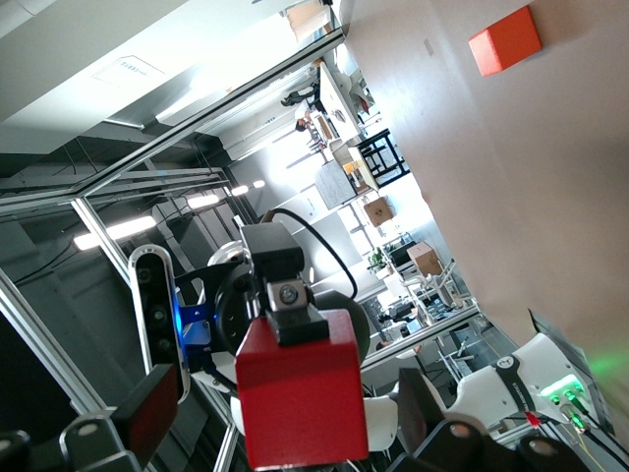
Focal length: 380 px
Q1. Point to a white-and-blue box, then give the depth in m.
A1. I can't spot any white-and-blue box.

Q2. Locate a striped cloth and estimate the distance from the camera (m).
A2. I can't find the striped cloth in this picture.

